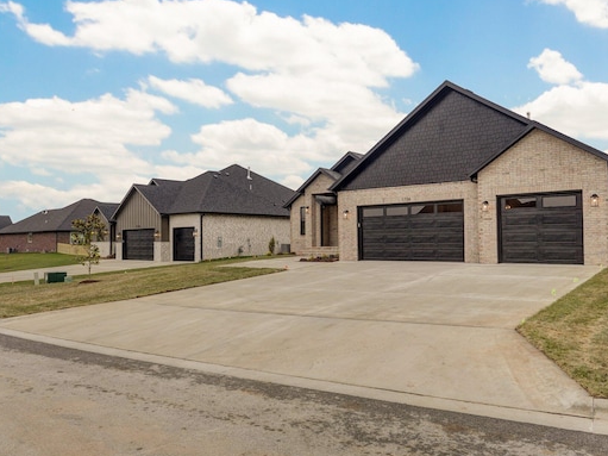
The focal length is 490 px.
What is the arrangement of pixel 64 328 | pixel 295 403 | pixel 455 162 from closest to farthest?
pixel 295 403
pixel 64 328
pixel 455 162

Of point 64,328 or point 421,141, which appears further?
point 421,141

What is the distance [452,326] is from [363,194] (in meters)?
16.0

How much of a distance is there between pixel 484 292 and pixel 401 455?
9.48 m

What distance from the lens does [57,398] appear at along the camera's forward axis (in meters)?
6.13

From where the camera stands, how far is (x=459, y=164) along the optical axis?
21983 millimetres

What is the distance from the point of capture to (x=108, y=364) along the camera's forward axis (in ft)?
26.1

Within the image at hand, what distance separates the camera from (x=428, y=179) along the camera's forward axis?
2267 cm

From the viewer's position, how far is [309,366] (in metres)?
7.33

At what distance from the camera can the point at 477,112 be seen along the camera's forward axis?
2208 cm

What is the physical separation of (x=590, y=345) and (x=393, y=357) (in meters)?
3.01

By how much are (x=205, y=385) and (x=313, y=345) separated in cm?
233

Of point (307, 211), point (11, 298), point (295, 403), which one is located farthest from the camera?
point (307, 211)

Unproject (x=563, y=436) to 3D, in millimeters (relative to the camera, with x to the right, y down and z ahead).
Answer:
(2481, 1991, 4611)

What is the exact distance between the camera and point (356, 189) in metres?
24.9

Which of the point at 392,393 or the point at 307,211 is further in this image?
the point at 307,211

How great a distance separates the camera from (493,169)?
66.2ft

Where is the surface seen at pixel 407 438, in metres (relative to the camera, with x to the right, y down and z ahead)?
(0.99, 2.00, 4.60)

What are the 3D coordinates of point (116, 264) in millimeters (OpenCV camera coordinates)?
(-12862, 2526, 33416)

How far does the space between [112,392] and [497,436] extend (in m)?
4.69

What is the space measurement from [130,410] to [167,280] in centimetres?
1446

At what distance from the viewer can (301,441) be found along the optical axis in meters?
4.59

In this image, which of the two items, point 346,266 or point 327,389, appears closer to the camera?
point 327,389
